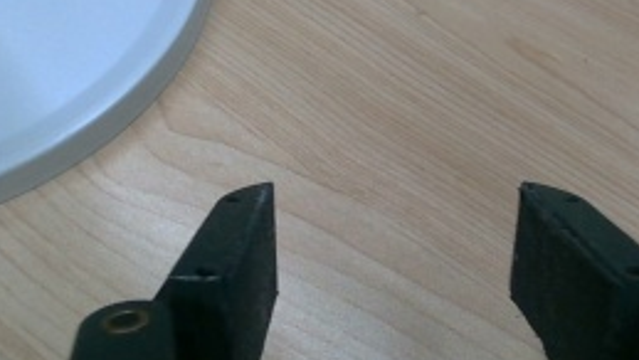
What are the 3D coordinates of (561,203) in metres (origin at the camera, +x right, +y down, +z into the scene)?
(0.042, 0.004, 0.090)

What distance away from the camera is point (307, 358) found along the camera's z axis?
0.474ft

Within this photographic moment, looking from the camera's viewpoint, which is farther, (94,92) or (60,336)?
(94,92)

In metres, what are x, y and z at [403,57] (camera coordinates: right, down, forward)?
(0.031, -0.044, 0.194)

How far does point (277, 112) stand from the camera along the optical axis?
0.597 ft

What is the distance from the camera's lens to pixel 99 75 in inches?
6.85

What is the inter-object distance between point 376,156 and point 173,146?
2.55 inches

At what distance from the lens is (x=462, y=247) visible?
6.31 inches

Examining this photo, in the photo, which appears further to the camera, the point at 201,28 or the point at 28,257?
the point at 201,28

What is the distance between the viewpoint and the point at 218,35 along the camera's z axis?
0.644 feet

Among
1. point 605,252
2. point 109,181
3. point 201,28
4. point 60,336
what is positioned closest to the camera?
point 605,252

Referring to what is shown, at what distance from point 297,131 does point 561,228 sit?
0.108 meters

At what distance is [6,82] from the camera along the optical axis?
17.1 cm

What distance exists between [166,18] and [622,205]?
0.538ft

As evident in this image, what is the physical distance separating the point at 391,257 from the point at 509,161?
0.054m

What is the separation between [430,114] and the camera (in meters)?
0.183

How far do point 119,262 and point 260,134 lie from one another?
0.058m

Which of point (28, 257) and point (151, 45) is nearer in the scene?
point (28, 257)

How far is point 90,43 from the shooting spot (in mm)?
179

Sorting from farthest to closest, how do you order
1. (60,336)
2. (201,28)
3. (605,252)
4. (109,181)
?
(201,28)
(109,181)
(60,336)
(605,252)

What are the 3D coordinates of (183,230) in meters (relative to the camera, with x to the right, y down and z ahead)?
(-0.040, 0.015, 0.161)

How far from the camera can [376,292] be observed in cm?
15.4

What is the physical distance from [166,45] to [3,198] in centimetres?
6.8
